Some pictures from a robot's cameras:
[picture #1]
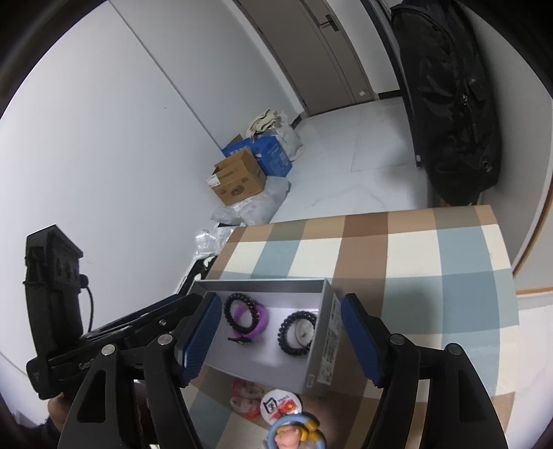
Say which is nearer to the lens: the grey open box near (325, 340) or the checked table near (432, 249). The nearer one is the grey open box.
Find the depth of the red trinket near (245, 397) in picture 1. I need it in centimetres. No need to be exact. 17 cm or so.
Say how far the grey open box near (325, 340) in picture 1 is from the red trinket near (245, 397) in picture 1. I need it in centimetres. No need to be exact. Best guess: 11 cm.
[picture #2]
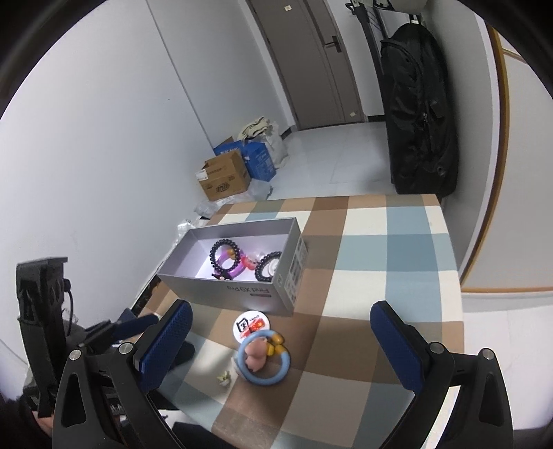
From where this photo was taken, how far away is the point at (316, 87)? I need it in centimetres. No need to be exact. Maybe 191 cm.
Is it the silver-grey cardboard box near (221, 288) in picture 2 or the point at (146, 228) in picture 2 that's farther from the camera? The point at (146, 228) in picture 2 is further.
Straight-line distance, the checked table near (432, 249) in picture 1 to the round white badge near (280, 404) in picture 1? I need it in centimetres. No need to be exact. Just about 22 cm.
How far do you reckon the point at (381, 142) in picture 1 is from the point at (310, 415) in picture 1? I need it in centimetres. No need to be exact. Around 142 cm, point to point.
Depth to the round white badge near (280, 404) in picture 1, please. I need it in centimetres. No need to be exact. It's roughly 16 cm from the lens.
